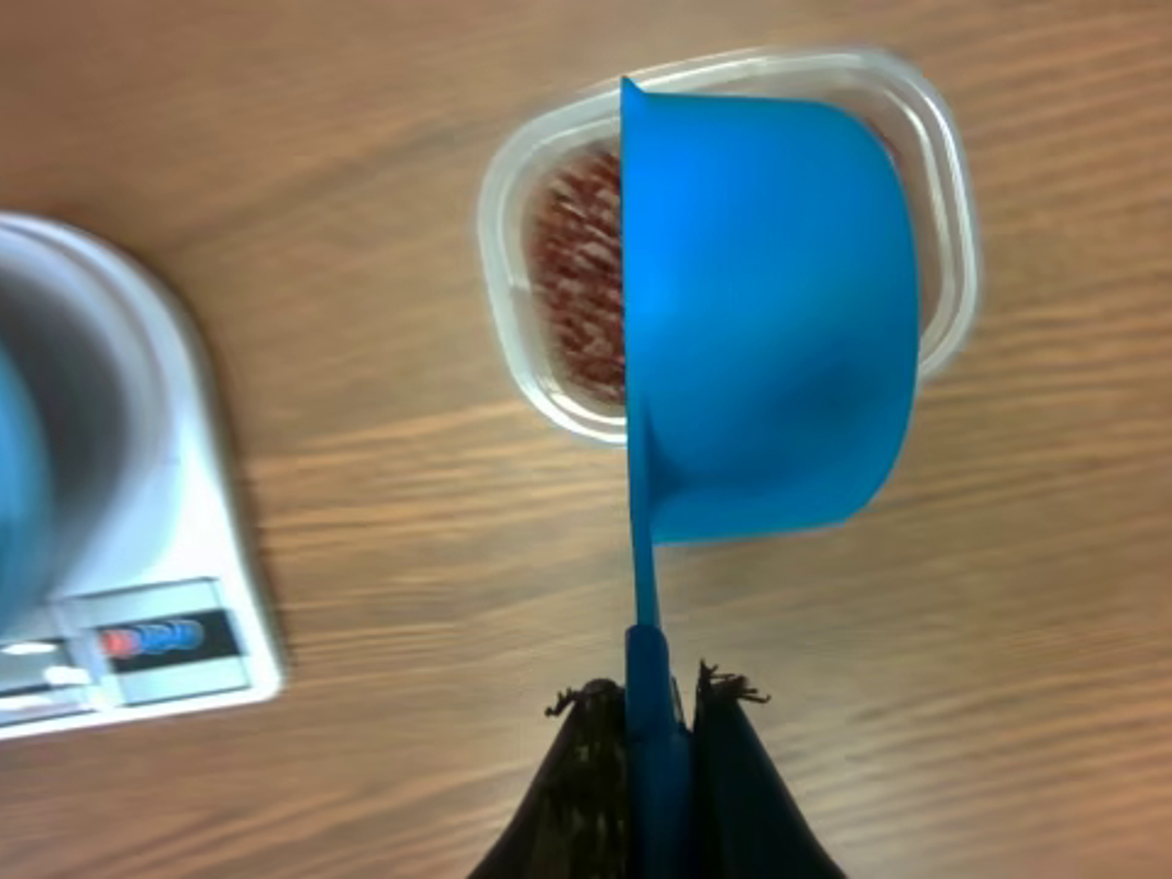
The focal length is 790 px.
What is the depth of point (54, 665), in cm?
34.5
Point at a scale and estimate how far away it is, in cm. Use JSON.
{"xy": [142, 643], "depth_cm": 34.2}
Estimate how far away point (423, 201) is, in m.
0.33
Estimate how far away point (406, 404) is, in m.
0.34
